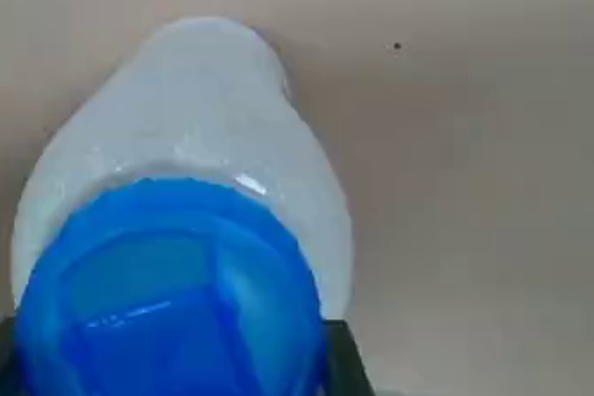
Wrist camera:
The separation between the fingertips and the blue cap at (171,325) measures 3.3 cm.
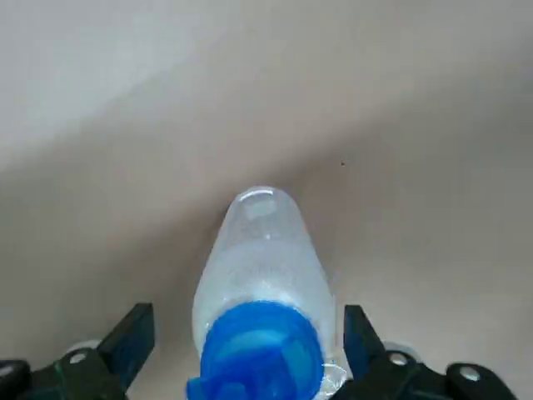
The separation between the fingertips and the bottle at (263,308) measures 0.6 cm.
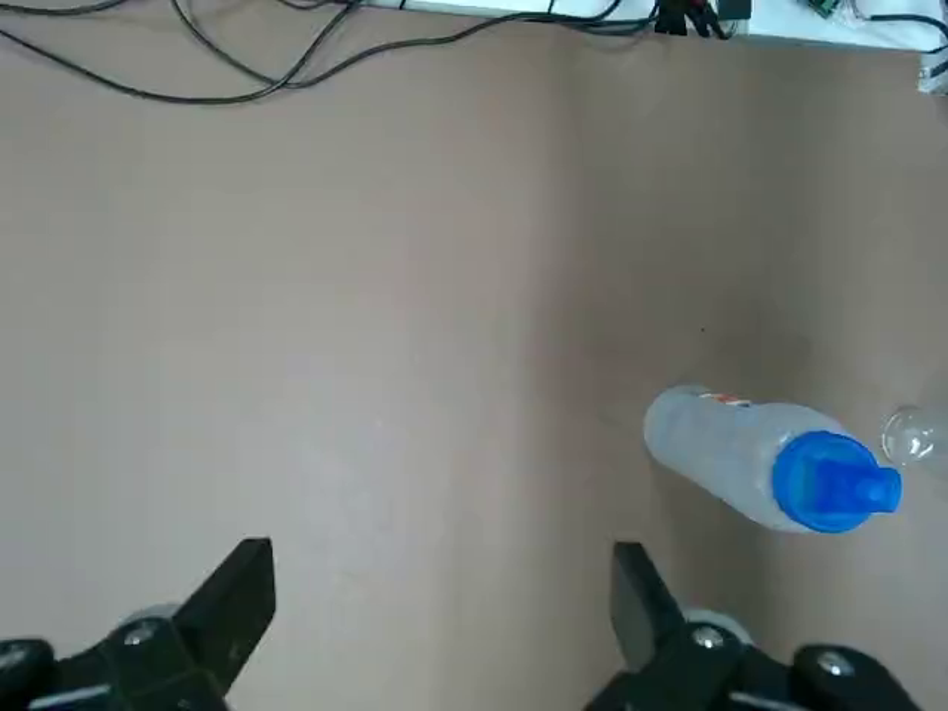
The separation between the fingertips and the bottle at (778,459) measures 29.4 cm.
